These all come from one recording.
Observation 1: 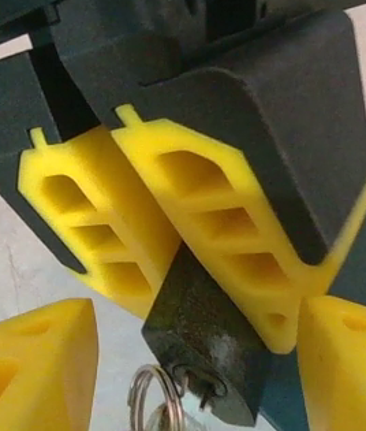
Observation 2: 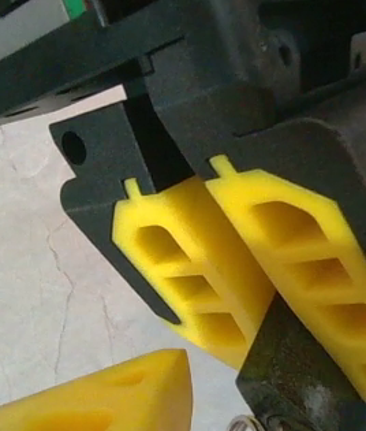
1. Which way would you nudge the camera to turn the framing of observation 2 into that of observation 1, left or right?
right
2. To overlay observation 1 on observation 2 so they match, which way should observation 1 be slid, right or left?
right
